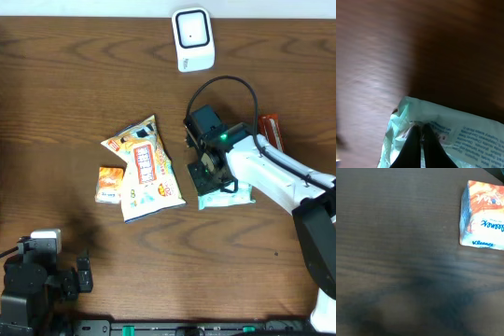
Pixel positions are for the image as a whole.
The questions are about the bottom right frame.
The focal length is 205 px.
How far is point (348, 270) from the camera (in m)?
0.20
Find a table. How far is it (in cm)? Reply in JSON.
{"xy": [378, 290], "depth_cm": 19.8}
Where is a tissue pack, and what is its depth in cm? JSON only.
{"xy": [489, 216], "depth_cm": 20.4}
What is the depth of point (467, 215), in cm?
21.3
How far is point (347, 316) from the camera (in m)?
0.19
